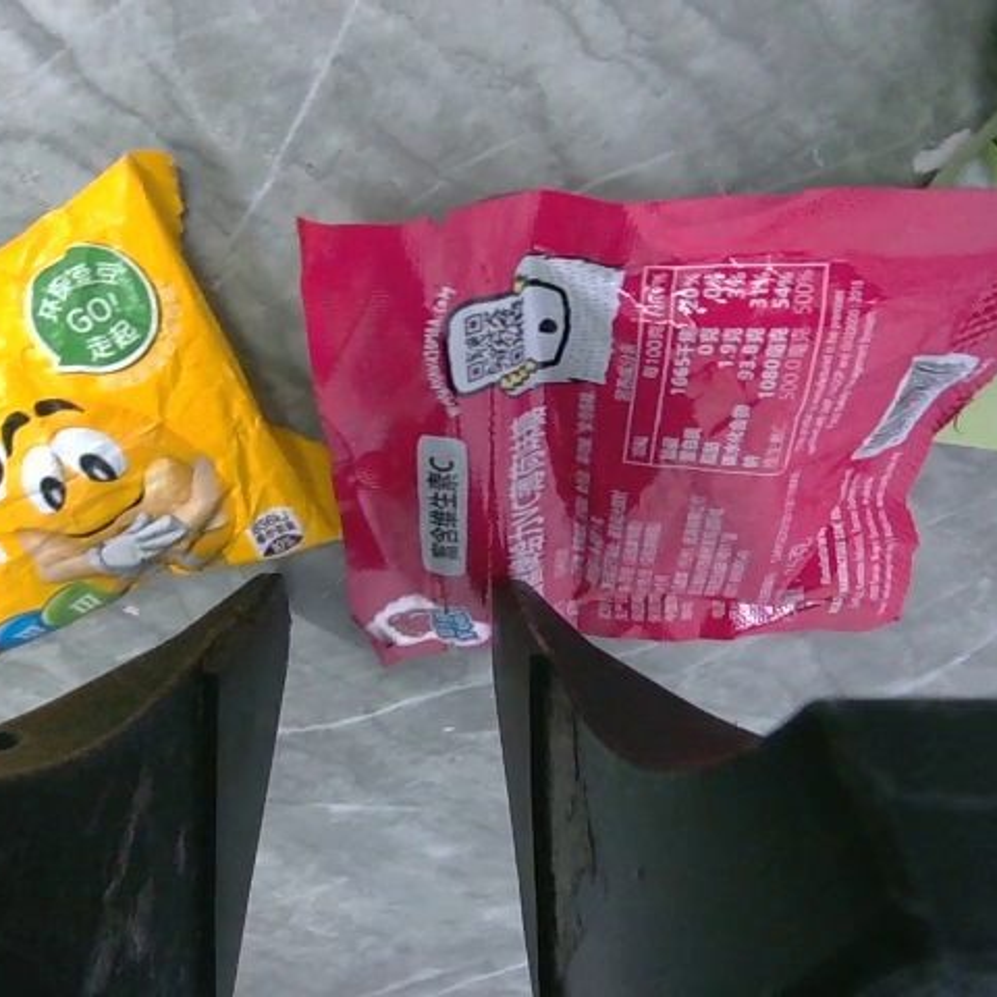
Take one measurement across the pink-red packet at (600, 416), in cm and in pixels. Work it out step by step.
Actual size ≈ 9.5 cm
Edge pixels: (326, 436), (974, 391)
Apparent size = √((974 - 326)² + (436 - 391)²) = 650 px
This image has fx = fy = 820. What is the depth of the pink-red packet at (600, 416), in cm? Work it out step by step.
Depth = focal length × actual size / apparent size = 820 × 9.5 / 650 = 12.0 cm
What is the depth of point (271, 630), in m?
0.14
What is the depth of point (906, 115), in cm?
11.1
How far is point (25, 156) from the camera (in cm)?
10.7
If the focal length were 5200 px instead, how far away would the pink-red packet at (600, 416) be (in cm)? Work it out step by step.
Depth = focal length × actual size / apparent size = 5200 × 9.5 / 650 = 76.0 cm
